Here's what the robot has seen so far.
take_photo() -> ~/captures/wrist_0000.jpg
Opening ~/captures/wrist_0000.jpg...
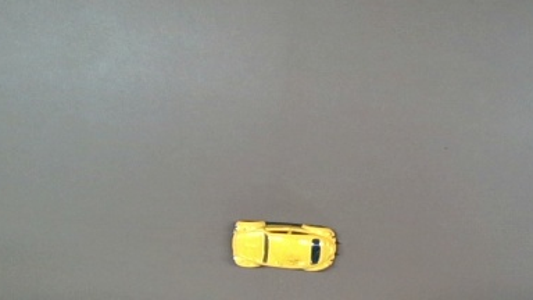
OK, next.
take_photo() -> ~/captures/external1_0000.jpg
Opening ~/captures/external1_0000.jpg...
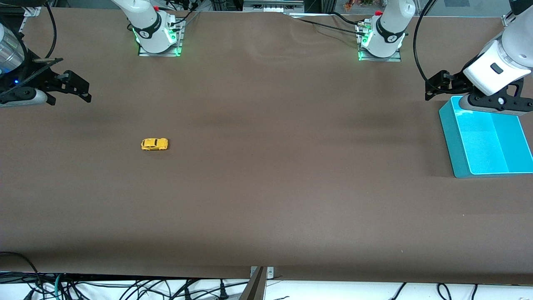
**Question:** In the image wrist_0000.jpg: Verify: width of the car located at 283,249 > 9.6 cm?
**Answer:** nope

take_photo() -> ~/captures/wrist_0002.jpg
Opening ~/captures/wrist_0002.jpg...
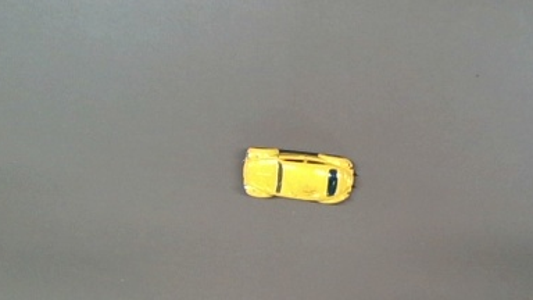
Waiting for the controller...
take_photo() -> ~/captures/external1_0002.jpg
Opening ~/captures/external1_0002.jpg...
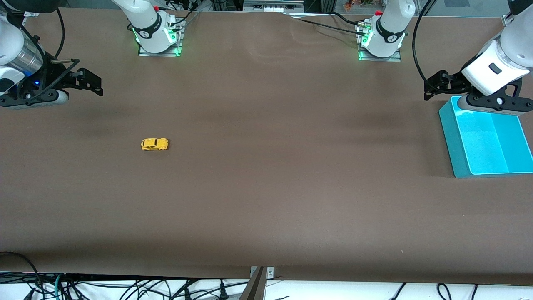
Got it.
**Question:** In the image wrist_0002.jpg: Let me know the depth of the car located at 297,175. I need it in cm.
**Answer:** Maybe 49.7 cm.

